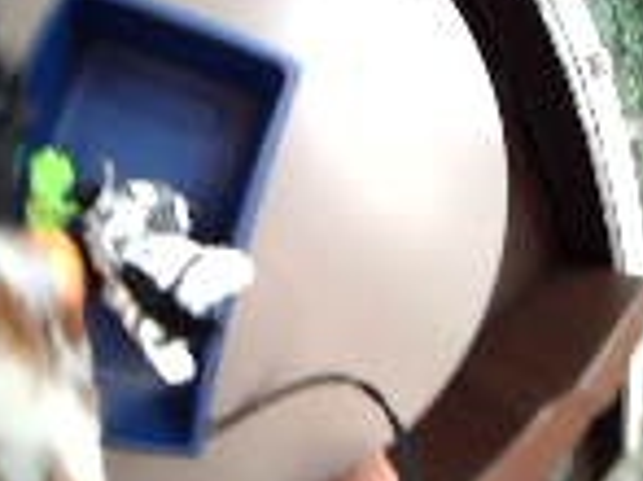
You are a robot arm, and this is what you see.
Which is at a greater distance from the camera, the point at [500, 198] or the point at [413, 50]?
the point at [500, 198]
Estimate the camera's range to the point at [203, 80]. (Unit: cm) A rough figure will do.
about 33 centimetres
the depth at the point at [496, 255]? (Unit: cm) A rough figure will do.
about 50 centimetres
